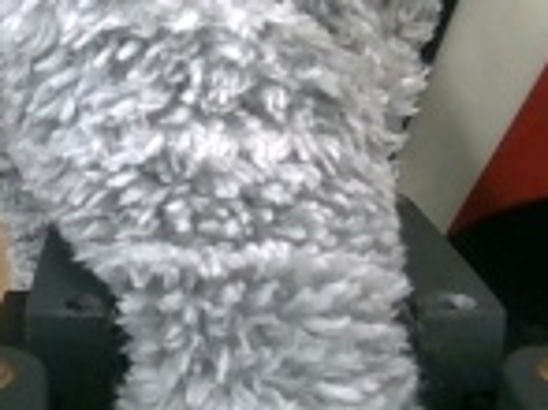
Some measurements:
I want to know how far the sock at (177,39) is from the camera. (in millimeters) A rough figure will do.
about 77 mm
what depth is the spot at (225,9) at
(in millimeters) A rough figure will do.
about 78 mm
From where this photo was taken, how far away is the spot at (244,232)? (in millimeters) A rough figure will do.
about 77 mm
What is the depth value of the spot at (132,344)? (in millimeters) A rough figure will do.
about 77 mm
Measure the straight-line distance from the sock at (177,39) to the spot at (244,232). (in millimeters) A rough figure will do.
about 20 mm
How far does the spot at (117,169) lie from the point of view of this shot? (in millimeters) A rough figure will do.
about 77 mm
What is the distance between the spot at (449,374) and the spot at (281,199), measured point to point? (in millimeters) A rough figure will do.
about 23 mm
